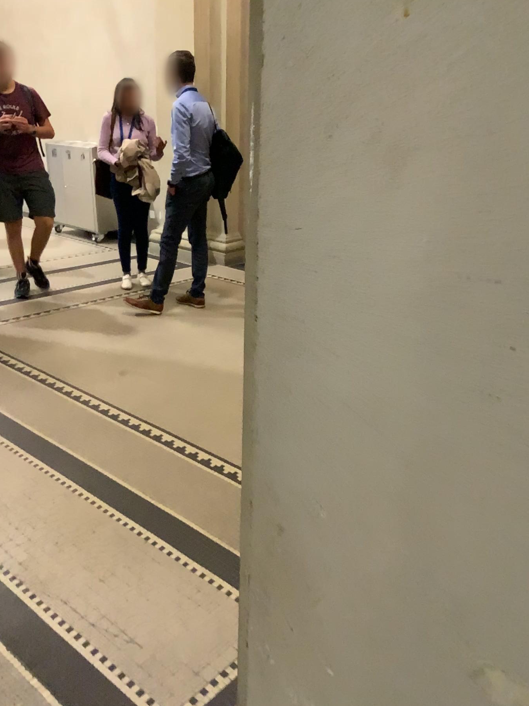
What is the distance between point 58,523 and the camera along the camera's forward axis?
2.30m

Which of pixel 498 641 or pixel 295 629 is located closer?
pixel 498 641

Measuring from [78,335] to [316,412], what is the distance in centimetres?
375

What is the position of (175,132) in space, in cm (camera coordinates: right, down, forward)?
(-61, -151, 433)

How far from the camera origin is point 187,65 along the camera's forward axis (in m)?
4.21

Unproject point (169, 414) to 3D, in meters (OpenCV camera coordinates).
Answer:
(-0.47, 0.31, 3.12)

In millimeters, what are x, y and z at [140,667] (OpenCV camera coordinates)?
(-339, 859, 1713)

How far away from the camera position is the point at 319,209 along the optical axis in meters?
0.60

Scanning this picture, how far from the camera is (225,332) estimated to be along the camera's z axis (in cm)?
428

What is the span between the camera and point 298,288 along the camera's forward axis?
0.64 meters

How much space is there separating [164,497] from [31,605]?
0.66 metres

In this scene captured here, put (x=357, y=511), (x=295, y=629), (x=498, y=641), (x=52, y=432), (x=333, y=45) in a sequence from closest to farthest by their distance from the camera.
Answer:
(x=333, y=45) < (x=498, y=641) < (x=357, y=511) < (x=295, y=629) < (x=52, y=432)

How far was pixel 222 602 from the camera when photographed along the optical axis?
76.6 inches

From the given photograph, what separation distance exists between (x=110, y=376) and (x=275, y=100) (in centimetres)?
310

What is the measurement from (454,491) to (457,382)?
107 mm

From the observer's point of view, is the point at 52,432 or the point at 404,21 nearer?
the point at 404,21

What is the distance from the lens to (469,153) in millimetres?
494

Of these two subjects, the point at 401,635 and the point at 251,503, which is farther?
the point at 251,503

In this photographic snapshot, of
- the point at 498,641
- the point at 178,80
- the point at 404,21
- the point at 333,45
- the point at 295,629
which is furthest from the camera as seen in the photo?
the point at 178,80

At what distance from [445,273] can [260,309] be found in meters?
0.25

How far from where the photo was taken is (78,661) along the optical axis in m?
1.72

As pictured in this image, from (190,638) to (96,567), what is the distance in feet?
1.48

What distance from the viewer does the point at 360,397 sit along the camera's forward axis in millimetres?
622
